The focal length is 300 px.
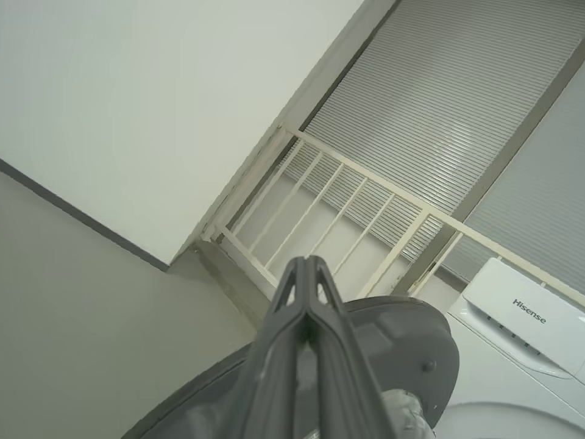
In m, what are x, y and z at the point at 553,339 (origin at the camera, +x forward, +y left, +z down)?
(0.417, -0.413, 0.190)

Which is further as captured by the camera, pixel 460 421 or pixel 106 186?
pixel 106 186

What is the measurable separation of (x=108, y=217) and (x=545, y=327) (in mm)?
1626

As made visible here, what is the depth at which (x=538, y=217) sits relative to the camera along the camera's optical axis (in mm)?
1175

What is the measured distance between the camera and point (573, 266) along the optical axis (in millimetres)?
1061

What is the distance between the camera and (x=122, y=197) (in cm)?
144.5

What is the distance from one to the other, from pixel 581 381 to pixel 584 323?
0.088 metres

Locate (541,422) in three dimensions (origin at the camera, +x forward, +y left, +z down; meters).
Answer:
(0.401, -0.387, 0.317)

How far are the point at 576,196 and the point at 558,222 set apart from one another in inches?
5.35

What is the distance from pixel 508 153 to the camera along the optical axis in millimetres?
1313

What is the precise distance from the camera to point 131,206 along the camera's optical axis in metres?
1.462

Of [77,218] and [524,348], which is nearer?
[524,348]

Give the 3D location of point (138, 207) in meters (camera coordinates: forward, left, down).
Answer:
(1.469, 0.727, -0.052)

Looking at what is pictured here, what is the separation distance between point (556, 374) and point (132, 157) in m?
1.589

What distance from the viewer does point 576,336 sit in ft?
1.326

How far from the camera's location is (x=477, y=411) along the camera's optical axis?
0.447 metres

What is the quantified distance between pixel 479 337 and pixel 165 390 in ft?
2.850

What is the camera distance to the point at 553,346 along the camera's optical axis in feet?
1.358

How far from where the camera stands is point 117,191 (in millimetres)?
1433

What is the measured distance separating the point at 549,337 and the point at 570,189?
1.105m
